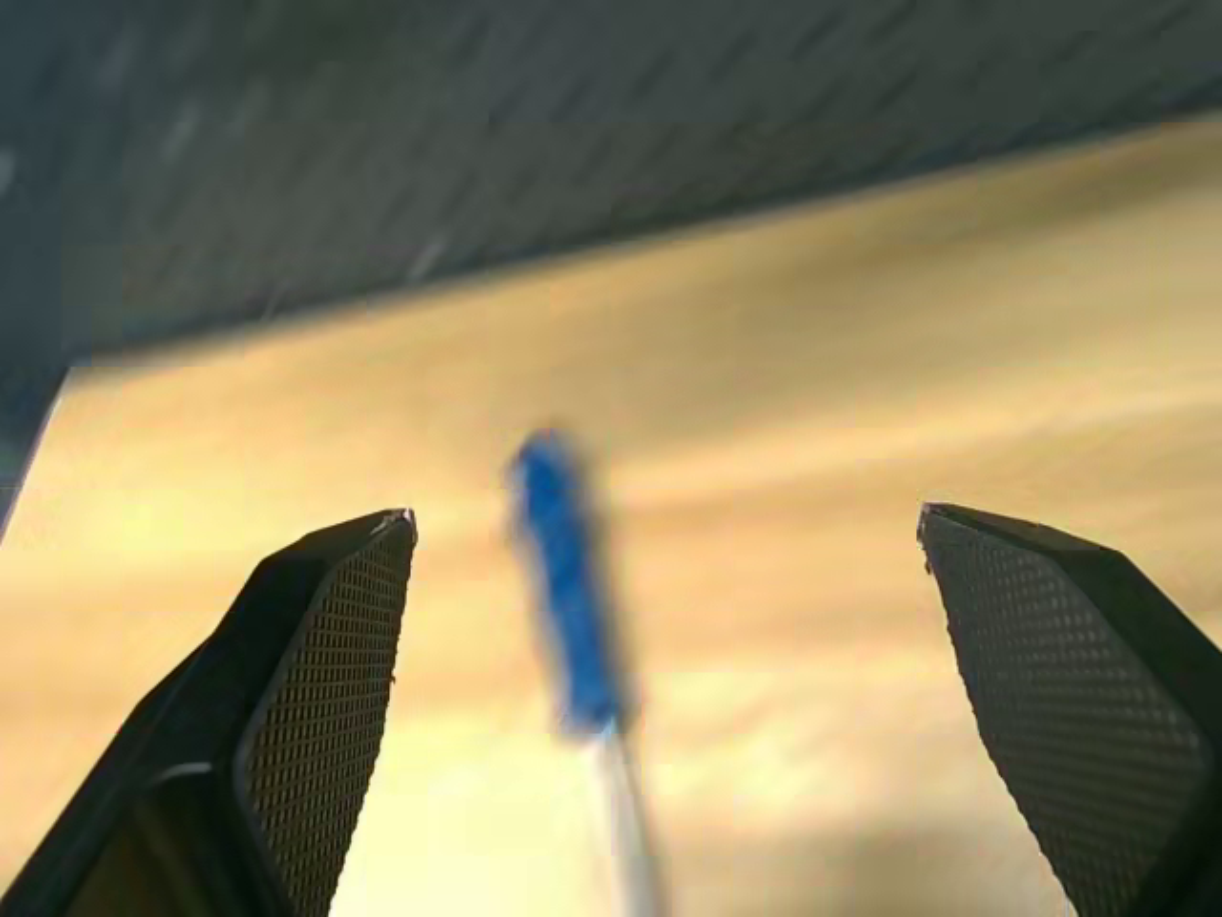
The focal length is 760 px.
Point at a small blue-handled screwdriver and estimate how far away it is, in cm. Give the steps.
Pixel: (554, 516)
Edges: (564, 681), (616, 670)
Size in pixels = √((616 − 564)² + (681 − 670)²) = 53 px
Actual size ≈ 1.5 cm
Distance = focal length × actual size / size in pixels = 760 × 1.5 / 53 = 21.5 cm
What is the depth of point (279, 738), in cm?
6.3
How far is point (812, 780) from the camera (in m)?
0.19
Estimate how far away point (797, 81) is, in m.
0.23
